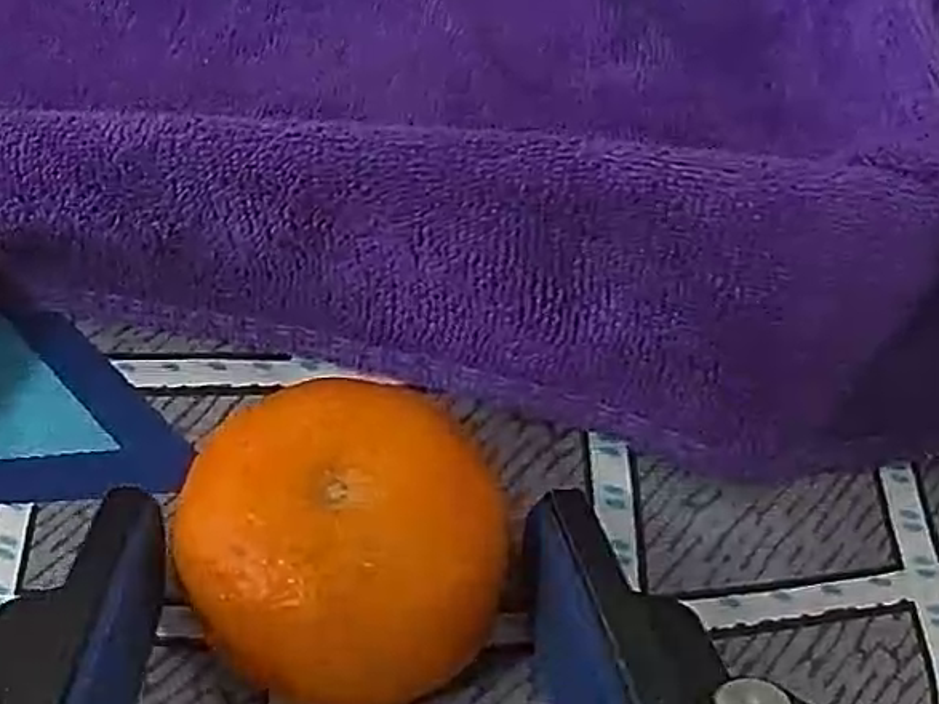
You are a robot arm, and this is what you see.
If the purple towel at 202,15 were shoved to the left across the picture, would it head toward the middle or the edge?
A. the edge B. the middle
A
Would you need to subtract from the purple towel at 202,15's x-coordinate to reach the centre's x?
A. yes B. no
B
